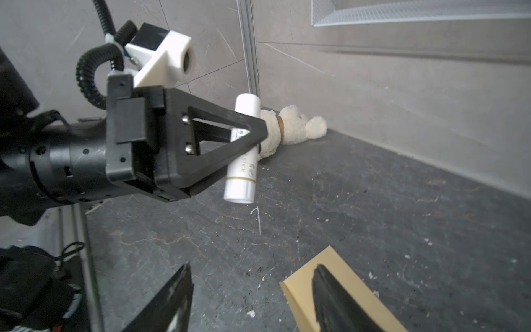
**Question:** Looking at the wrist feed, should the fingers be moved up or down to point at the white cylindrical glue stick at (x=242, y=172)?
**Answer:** up

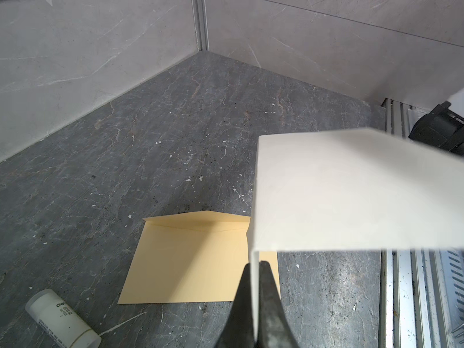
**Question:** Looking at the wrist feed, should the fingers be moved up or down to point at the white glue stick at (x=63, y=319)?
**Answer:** down

